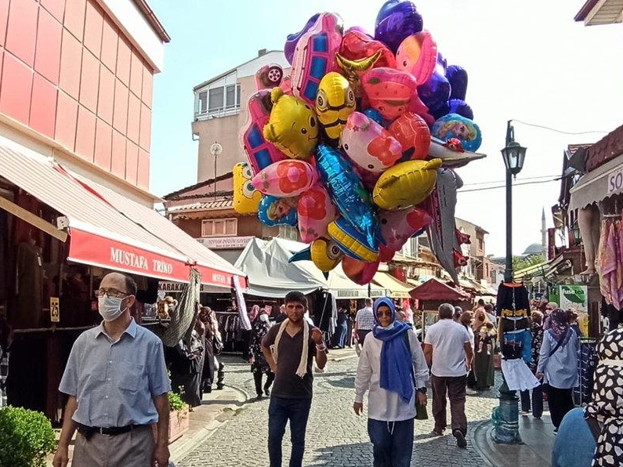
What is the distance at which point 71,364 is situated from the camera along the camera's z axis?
3260 mm

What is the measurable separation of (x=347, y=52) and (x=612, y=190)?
2.95 meters

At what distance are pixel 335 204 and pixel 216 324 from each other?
6958mm

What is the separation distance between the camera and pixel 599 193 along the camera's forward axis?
18.2 ft

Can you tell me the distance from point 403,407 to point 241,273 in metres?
5.24

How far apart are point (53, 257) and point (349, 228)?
526 cm

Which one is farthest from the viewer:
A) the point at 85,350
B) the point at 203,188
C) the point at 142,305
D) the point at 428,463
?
the point at 203,188

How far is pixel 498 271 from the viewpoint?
75.1 metres

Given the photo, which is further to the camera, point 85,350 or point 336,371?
point 336,371

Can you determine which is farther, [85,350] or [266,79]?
[266,79]

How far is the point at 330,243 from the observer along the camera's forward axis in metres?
5.47

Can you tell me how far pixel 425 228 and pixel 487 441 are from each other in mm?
3692

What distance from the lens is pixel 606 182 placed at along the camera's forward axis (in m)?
5.45

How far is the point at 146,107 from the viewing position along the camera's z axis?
11.3 meters

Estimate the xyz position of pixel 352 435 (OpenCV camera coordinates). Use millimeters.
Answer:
(600, 3005, 7570)

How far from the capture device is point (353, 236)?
4.98 metres

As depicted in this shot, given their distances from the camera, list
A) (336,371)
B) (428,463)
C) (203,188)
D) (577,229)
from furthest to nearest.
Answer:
(203,188) > (336,371) > (577,229) > (428,463)

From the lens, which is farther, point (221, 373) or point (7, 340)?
point (221, 373)

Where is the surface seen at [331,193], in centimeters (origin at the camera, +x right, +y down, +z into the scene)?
(19, -38, 510)

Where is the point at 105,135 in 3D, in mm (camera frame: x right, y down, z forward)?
(-3820, -1799, 9428)

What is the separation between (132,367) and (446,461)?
468 cm

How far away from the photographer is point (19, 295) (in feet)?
21.8

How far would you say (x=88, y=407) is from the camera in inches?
122
